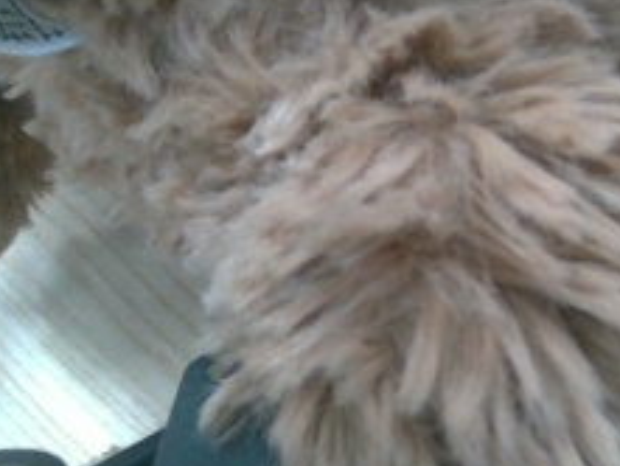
Question: Estimate, in the real 3D scene, the distance from pixel (x=526, y=152) to the furry limb at (x=486, y=293). Answer in centimetres.
Answer: About 1.7 centimeters, straight-line.

Question: the furry limb at (x=486, y=293) further from lens than pixel (x=192, y=183)
Answer: no

Question: How far away does pixel (x=65, y=105) sit from the point where this was shot (centimetres)?
Answer: Looks like 9.7 centimeters.

Question: From this vantage point, how far off is pixel (x=357, y=439) (centimetres)?
Answer: I'd estimate 6.0 centimeters.

Question: Pixel (x=526, y=152) is how far from the camera (centimetres)?
Answer: Its depth is about 6.6 centimeters.

Question: How long would a straight line from pixel (x=192, y=183) to pixel (x=307, y=209) be (centimetres)?
Answer: They're about 2.0 centimeters apart.

Question: Tell me the distance from the camera to pixel (x=251, y=321). Answer in centimetres.
Answer: The depth is 6.8 centimeters.

